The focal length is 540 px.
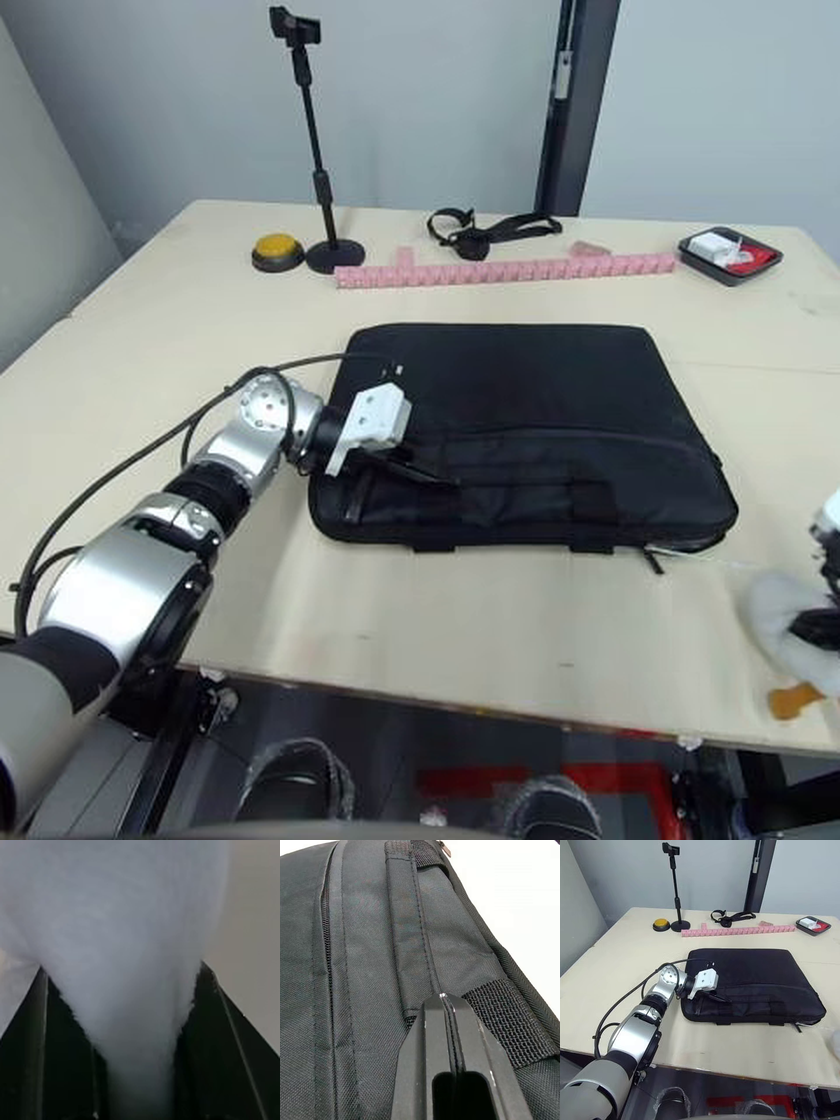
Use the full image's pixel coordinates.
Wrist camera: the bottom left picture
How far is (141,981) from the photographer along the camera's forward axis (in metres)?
0.067

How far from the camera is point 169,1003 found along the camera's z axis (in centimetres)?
6.8

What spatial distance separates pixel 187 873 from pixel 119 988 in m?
0.017

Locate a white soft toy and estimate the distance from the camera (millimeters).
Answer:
(110, 865), 65 millimeters

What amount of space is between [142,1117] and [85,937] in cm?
2.3

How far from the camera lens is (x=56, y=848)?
68mm

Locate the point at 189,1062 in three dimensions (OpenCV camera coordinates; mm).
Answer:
(5, 9, 65)

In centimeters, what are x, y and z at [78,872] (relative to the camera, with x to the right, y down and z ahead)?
(-0.8, -1.3, 6.6)

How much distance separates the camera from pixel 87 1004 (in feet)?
0.219

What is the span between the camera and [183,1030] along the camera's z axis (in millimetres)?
68

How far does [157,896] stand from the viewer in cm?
6.6

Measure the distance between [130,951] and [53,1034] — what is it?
1.4cm

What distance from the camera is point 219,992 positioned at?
7.3 cm

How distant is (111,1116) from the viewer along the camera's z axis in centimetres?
6.6

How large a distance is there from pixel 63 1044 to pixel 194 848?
0.030m
